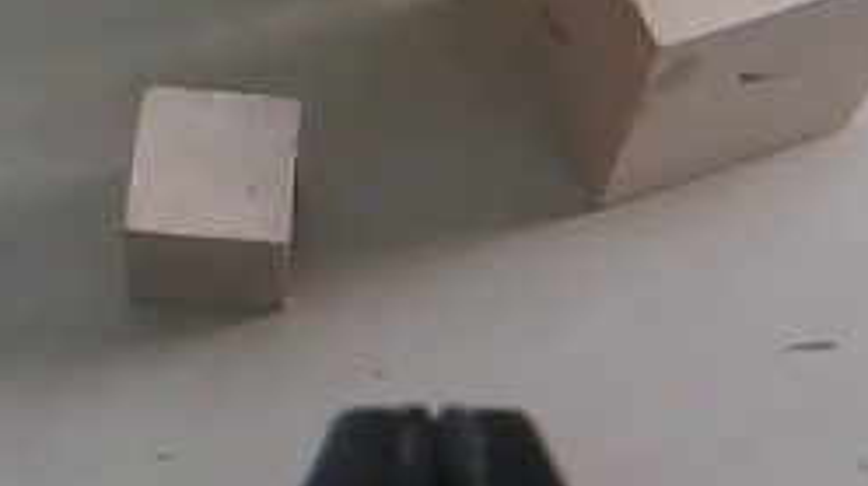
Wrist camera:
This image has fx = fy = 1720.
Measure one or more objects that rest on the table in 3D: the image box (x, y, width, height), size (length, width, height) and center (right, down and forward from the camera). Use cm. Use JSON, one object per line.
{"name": "small wooden block", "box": [126, 87, 175, 224], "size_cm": [4.3, 3.8, 4.0], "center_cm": [-5.3, -0.7, 42.2]}

